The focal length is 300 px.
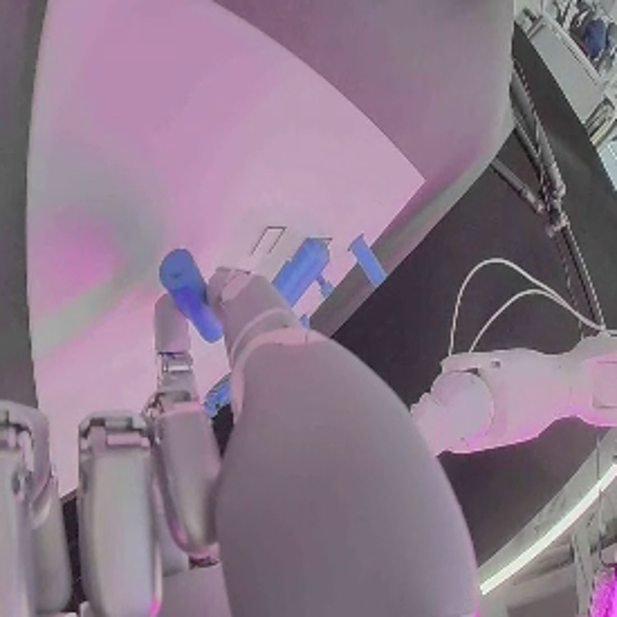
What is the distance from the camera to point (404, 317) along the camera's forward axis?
77.5 centimetres

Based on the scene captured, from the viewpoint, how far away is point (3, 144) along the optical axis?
4.9cm

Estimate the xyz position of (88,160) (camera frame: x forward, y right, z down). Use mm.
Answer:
(72, -62, -39)

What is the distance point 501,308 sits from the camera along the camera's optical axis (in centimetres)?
66.4

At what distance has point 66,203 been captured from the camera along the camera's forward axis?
7.4 cm

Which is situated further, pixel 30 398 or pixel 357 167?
pixel 357 167

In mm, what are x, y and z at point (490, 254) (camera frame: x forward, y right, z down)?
(672, 432, -116)

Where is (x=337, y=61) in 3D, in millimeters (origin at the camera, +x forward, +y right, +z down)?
(122, 16, -87)

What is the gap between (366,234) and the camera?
33.5 cm

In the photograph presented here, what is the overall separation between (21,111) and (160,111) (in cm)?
4.1

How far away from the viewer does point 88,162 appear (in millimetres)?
73

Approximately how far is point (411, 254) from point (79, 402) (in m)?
0.73

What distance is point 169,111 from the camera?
0.08 meters

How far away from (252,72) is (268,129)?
0.088 feet

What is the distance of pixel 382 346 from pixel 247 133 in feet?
2.43

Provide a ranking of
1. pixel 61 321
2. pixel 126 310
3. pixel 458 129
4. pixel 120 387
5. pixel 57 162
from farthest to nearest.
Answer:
1. pixel 458 129
2. pixel 120 387
3. pixel 126 310
4. pixel 61 321
5. pixel 57 162

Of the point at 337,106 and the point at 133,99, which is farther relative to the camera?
the point at 337,106

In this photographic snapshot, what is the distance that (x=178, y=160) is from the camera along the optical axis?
10.1cm

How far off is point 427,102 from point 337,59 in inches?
4.88

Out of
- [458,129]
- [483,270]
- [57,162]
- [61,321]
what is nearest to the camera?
[57,162]

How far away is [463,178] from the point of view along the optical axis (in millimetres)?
524

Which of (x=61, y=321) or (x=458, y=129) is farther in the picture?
(x=458, y=129)

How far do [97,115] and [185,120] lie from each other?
0.03m
